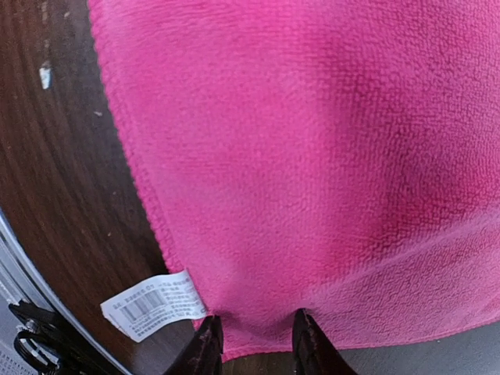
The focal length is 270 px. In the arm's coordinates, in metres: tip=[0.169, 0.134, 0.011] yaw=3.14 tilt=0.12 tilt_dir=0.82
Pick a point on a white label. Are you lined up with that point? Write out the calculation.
White label: at (162, 300)
Spot straight below the gripper: (258, 320)
Error right in the picture ≈ -0.034 m
Error up in the picture ≈ 0.016 m
Picture right, in the arm's axes = (cos(yaw), sin(yaw)) = (cos(3.14), sin(3.14)) = (-1.000, 0.002)
Picture up, in the arm's axes = (-sin(yaw), cos(yaw)) = (-0.002, -1.000)
Move = error right × picture right + error up × picture up = -0.034 × (-1.000, 0.002) + 0.016 × (-0.002, -1.000) = (0.034, -0.016) m
New position = tip + move = (0.169, 0.134) + (0.034, -0.016) = (0.203, 0.118) m
Length of the move = √(0.034² + (-0.016)²) = 0.038 m
Lined up (within 0.02 m)? 0.038 ≥ 0.02, so no
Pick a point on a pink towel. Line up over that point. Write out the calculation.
Pink towel: at (311, 142)
Spot straight below the gripper: (258, 320)
Error right in the picture ≈ 0.013 m
Error up in the picture ≈ 0.072 m
Picture right, in the arm's axes = (cos(yaw), sin(yaw)) = (cos(3.14), sin(3.14)) = (-1.000, 0.002)
Picture up, in the arm's axes = (-sin(yaw), cos(yaw)) = (-0.002, -1.000)
Move = error right × picture right + error up × picture up = 0.013 × (-1.000, 0.002) + 0.072 × (-0.002, -1.000) = (-0.013, -0.072) m
New position = tip + move = (0.169, 0.134) + (-0.013, -0.072) = (0.156, 0.062) m
Length of the move = √((-0.013)² + (-0.072)²) = 0.073 m
Lined up before moving (within 0.02 m)? 0.073 ≥ 0.02, so no
